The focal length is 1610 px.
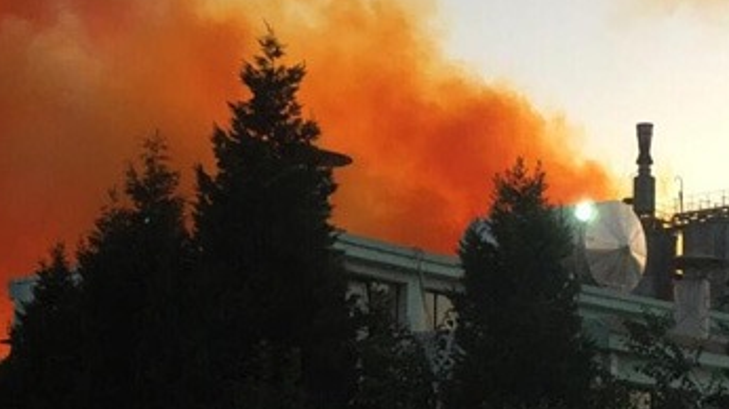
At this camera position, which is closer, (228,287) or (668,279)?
(228,287)

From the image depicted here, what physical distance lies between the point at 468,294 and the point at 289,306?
429 centimetres

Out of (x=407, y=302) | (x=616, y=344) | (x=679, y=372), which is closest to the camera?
(x=679, y=372)

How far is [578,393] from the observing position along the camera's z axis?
2063cm

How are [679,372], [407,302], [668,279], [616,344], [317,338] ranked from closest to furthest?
[679,372] < [317,338] < [616,344] < [407,302] < [668,279]

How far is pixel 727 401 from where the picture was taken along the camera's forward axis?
21419 millimetres

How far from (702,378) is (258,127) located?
511 inches

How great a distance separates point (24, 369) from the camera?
28.0m

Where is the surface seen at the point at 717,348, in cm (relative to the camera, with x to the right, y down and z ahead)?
(774, 315, 3554)

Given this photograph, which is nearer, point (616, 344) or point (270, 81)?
point (270, 81)

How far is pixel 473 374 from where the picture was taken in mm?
21112

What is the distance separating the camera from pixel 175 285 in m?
26.9

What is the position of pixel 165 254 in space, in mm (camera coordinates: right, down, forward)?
(-3374, 835, 27314)

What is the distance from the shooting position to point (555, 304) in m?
21.1

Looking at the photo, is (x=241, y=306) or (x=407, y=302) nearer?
(x=241, y=306)

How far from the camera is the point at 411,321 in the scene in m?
38.5

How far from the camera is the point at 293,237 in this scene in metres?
26.3

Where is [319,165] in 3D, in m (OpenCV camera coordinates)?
(-0.78, -0.67, 27.61)

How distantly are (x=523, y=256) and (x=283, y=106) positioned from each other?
272 inches

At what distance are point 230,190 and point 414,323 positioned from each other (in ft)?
41.9

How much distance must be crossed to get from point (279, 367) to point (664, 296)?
175ft

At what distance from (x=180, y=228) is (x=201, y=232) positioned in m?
1.34

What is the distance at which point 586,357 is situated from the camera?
2109cm
